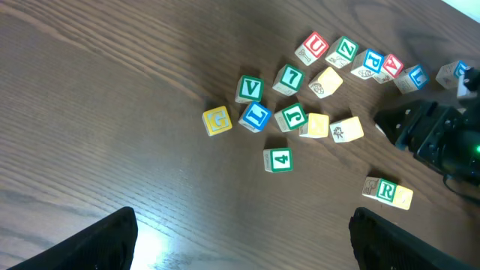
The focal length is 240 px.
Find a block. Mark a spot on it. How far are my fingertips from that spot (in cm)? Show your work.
Where the fingertips would meet: at (239, 221), depth ≈ 9.5 cm
Block: at (313, 46), depth ≈ 34.4 cm
Ahead = object depth - fingertip depth = 34.4 - 9.5 = 24.9 cm
Right of the fingertips ≈ 10.3 cm
Down from the fingertips ≈ -16.0 cm
Straight-line distance = √(ahead² + right² + down²) = √(24.9² + 10.3² + (-16.0)²) = 31.3 cm
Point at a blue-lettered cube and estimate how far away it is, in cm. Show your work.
Position in the image: (256, 116)
Opposite edges: (248, 128), (262, 106)
Size in pixels = √((262 - 248)² + (128 - 106)²) = 26 px
Real size ≈ 3.3 cm
Depth = focal length × real size / size in pixels = 240 × 3.3 / 26 = 30.5 cm
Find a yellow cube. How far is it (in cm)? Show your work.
Position in the image: (215, 117)
Opposite edges: (205, 125), (229, 117)
Size in pixels = √((229 - 205)² + (125 - 117)²) = 25 px
Real size ≈ 3.2 cm
Depth = focal length × real size / size in pixels = 240 × 3.2 / 25 = 30.7 cm
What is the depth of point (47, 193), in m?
0.29
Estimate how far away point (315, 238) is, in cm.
35.6
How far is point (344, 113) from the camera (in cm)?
38.0
